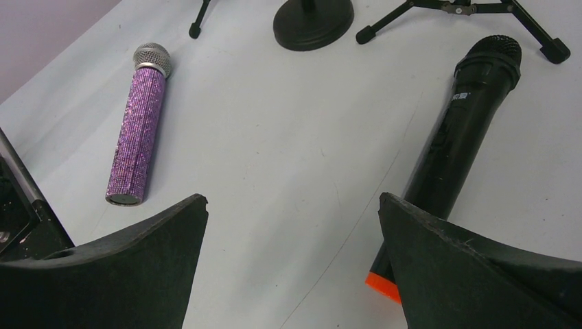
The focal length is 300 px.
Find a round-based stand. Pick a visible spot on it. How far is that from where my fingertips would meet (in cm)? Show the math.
Where the fingertips would meet: at (292, 199), depth ≈ 14.9 cm
Round-based stand: at (311, 22), depth ≈ 38.5 cm
Ahead = object depth - fingertip depth = 38.5 - 14.9 = 23.6 cm
Right of the fingertips ≈ 2.5 cm
Down from the fingertips ≈ -20.5 cm
Distance = sqrt(ahead^2 + right^2 + down^2) = sqrt(23.6^2 + 2.5^2 + (-20.5)^2) = 31.4 cm
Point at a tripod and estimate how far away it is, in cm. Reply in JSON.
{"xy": [554, 49], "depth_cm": 26.6}
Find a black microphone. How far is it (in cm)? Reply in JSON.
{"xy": [488, 75], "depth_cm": 23.9}
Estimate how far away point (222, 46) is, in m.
0.44
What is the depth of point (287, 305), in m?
0.24
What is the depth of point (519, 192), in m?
0.23
